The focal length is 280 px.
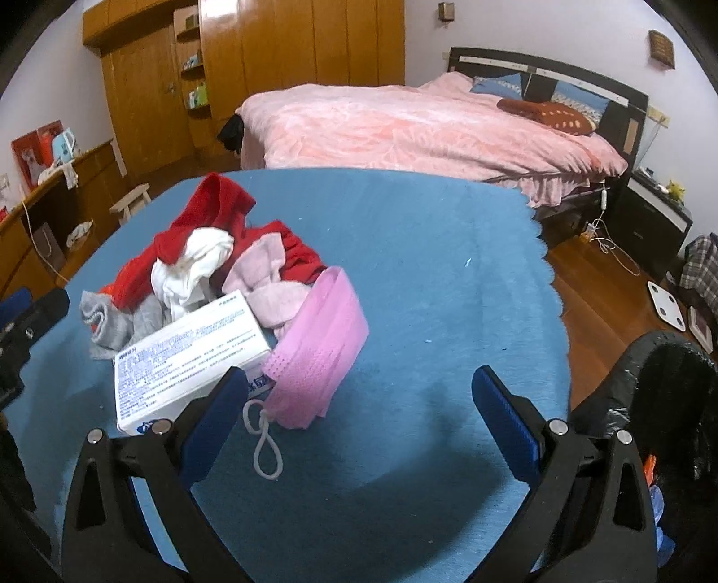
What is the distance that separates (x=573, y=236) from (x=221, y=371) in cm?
158.9

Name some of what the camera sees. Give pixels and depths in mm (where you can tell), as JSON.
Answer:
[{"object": "white box", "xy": [189, 359], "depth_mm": 121}, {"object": "pink face mask", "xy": [321, 354], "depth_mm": 131}, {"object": "white scale", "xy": [669, 305]}, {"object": "black-lined trash bin", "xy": [664, 404]}, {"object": "table", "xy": [426, 278], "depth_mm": 203}]

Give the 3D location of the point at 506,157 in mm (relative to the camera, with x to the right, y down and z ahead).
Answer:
(392, -370, 599)

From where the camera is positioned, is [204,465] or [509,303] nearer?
[204,465]

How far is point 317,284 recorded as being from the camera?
0.155 m

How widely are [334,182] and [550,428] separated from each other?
0.340 m

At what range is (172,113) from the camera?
2.073 m

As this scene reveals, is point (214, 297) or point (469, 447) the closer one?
point (469, 447)

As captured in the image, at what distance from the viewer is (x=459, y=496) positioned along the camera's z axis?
3.89 inches

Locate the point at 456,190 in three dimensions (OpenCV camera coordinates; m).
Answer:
(0.120, -0.129, 0.312)

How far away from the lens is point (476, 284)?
7.75 inches

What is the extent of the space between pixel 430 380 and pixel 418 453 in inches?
1.69

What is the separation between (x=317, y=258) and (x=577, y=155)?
44.60 inches

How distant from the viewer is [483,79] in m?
1.493

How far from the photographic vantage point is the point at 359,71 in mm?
2362

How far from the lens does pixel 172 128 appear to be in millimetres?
2185

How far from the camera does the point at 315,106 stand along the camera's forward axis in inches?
22.08

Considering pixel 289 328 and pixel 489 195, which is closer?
pixel 289 328
